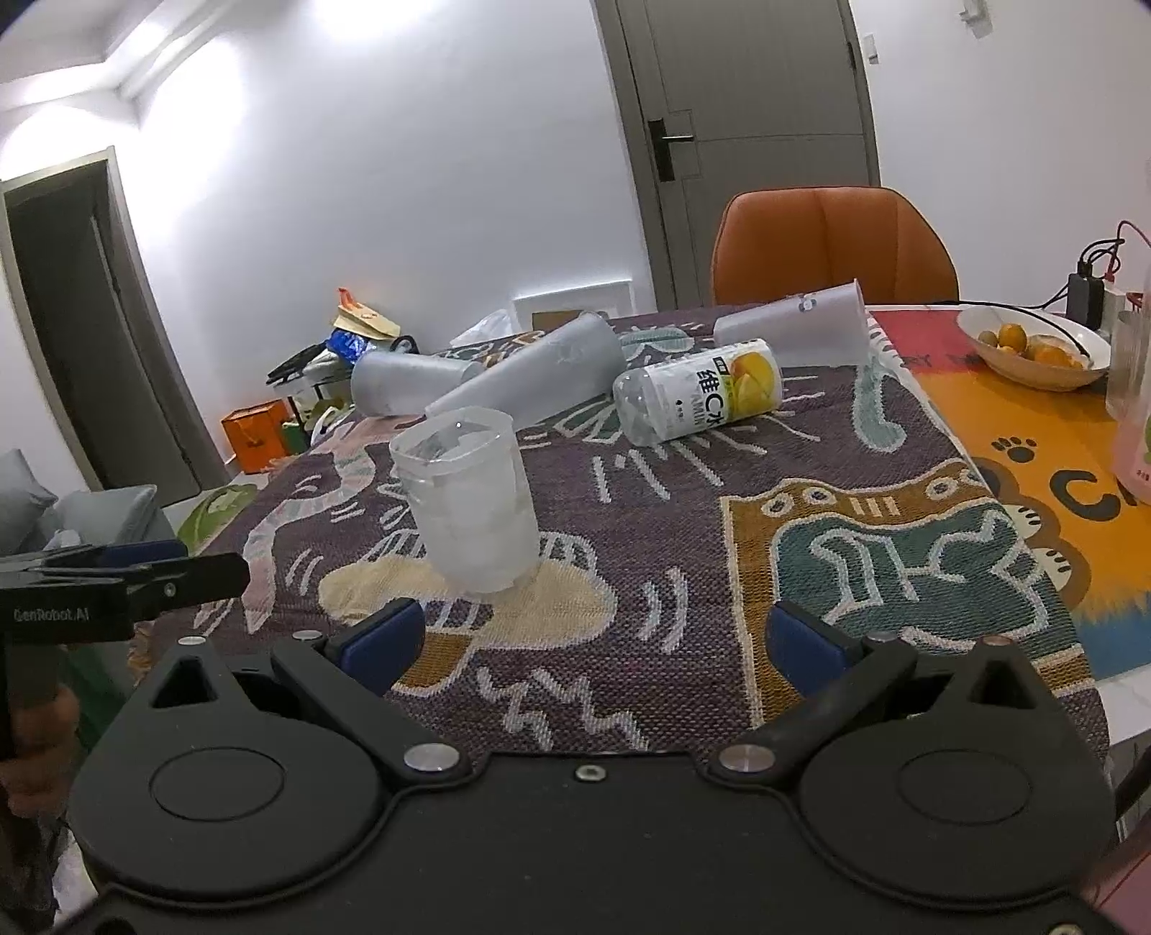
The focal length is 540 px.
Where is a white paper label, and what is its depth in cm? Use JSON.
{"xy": [705, 390], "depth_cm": 39.4}
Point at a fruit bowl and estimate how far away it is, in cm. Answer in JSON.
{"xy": [977, 319], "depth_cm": 48.2}
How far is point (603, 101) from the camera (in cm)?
150.4
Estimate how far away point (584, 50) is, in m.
1.405
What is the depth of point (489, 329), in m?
1.843
